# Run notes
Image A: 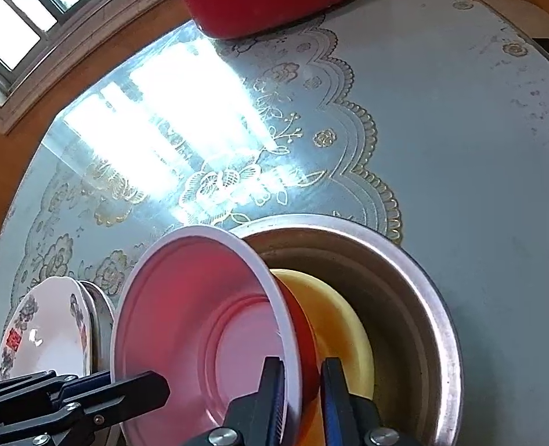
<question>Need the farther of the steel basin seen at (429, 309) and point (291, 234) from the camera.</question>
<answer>Point (291, 234).</answer>
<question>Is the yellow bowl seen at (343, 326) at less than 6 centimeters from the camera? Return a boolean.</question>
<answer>False</answer>
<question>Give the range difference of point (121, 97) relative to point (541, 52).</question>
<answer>37.4 centimeters.</answer>
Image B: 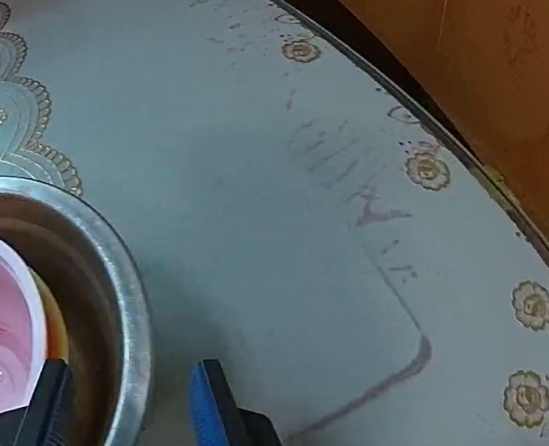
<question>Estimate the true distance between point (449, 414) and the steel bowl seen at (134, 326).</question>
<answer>13.4 centimeters.</answer>
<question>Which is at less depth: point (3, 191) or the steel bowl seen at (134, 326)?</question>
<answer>The steel bowl seen at (134, 326).</answer>
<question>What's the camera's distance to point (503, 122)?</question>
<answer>95.2 centimeters.</answer>
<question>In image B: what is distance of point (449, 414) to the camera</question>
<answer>17.8 centimeters.</answer>
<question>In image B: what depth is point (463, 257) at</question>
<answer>22.2 centimeters.</answer>
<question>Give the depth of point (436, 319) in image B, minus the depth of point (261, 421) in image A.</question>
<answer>12.4 centimeters.</answer>
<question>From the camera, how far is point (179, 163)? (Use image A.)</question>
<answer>37.5 centimeters.</answer>
